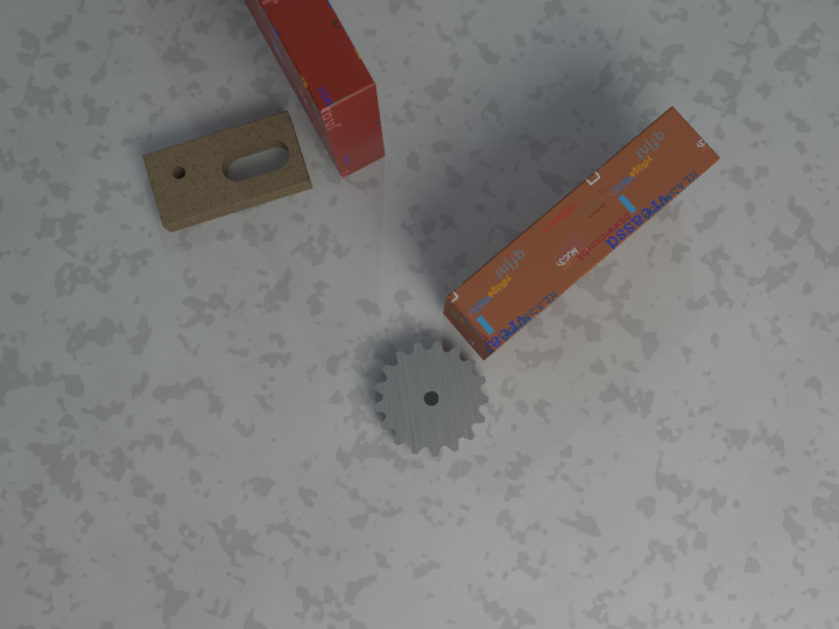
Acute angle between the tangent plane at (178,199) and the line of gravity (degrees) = 90
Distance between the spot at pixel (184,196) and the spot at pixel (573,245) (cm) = 18
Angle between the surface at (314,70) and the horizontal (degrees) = 0
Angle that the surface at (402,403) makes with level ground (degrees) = 0
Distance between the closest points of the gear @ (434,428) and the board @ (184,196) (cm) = 9
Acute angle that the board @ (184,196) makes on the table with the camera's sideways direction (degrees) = 18
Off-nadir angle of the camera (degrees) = 7
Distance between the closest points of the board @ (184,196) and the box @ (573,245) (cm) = 9
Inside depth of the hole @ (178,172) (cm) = 1
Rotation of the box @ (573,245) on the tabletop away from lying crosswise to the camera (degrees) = 40
